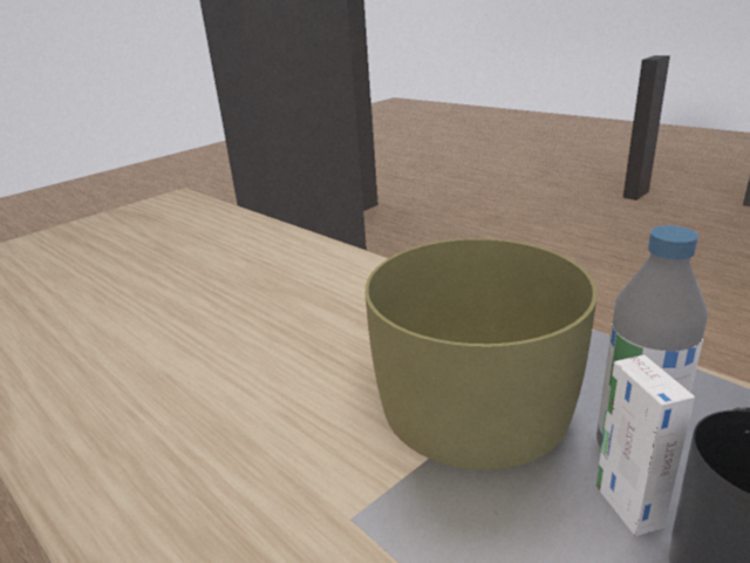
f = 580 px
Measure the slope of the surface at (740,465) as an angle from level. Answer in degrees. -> approximately 89°
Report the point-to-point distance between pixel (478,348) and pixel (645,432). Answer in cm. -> approximately 11.9 cm
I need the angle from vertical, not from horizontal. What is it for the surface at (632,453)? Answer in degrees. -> approximately 0°
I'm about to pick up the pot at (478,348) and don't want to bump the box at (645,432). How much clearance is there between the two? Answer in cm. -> approximately 3.8 cm
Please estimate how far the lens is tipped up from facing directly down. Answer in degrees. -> approximately 63°
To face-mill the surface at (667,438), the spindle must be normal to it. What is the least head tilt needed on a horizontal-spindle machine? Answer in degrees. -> approximately 0°
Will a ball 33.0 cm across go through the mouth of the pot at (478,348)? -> no
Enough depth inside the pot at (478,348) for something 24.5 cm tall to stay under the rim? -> no
